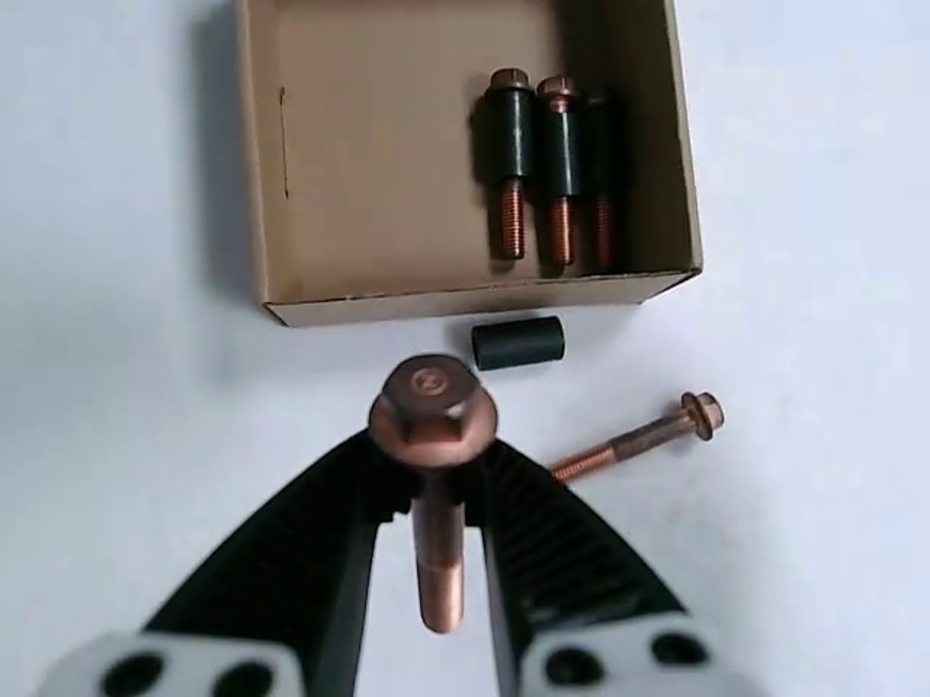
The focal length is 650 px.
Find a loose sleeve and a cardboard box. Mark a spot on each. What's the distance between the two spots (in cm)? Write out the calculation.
Loose sleeve: pixel (519, 346), depth ≈ 26.9 cm
Cardboard box: pixel (378, 144), depth ≈ 29.4 cm
Gap in the image plane ≈ 10.9 cm
Depth gap = 29.4 - 26.9 = 2.5 cm
Total distance = √(gap in the image plane² + depth gap²) = √(10.9² + 2.5²) = 11.2 cm
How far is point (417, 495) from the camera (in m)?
0.123
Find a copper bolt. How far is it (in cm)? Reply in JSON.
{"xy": [438, 546], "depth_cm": 13.3}
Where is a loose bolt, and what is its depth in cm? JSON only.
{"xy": [640, 434], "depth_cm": 27.9}
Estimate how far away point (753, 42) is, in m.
0.330
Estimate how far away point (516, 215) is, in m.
0.286
